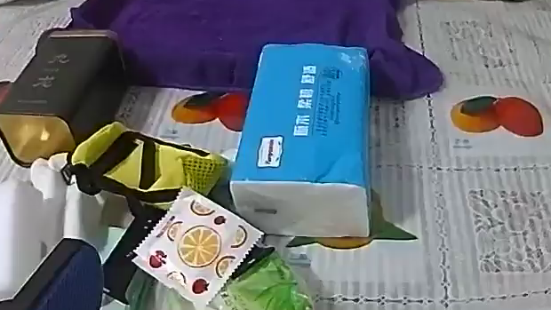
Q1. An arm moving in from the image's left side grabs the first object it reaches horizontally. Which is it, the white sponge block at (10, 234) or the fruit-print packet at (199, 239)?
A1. The white sponge block

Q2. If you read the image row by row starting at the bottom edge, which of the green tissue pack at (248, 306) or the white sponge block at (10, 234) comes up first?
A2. The green tissue pack

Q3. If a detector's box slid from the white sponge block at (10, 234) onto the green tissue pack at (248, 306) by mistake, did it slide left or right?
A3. Right

